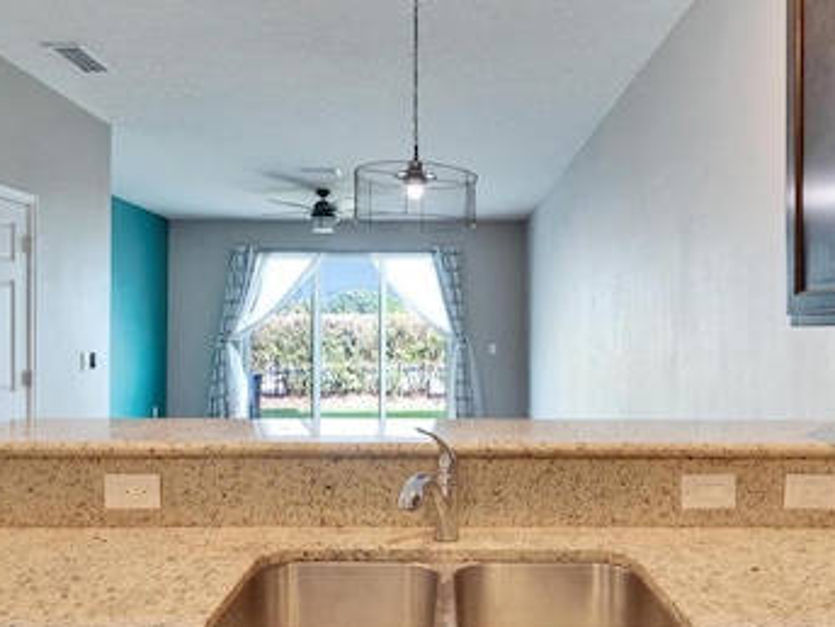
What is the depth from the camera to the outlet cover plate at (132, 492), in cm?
143.8
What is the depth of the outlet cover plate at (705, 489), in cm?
145.4
